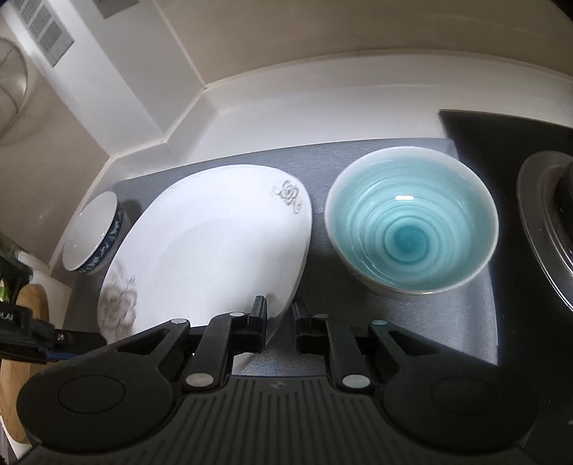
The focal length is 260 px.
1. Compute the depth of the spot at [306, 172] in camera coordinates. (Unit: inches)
about 10.1 in
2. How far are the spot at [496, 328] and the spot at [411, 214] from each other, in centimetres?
about 11.1 cm
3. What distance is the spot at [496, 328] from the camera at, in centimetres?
about 12.6 cm
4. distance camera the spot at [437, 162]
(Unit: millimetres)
about 169 mm
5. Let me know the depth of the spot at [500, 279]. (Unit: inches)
about 5.6 in
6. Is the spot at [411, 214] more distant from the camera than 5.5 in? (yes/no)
yes
